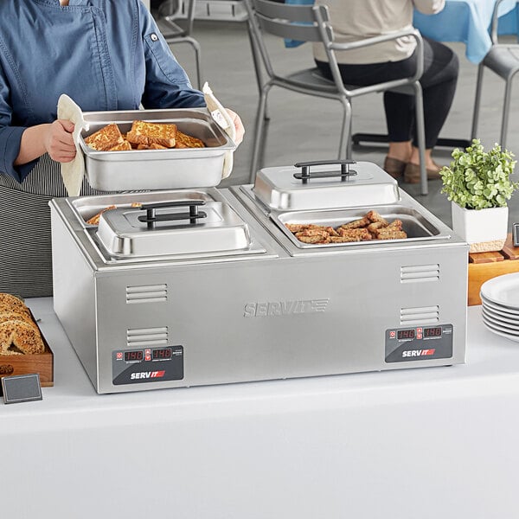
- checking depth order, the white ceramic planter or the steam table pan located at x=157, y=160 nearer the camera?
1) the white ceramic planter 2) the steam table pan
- 2
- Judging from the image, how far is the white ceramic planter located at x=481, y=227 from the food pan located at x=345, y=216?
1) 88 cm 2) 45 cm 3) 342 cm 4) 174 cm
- 2
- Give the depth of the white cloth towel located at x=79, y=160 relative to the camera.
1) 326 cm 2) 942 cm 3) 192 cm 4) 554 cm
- 1
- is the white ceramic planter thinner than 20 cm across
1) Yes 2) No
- 1
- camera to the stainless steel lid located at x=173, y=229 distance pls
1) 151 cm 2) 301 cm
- 2
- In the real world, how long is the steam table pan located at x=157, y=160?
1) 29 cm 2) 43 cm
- 1
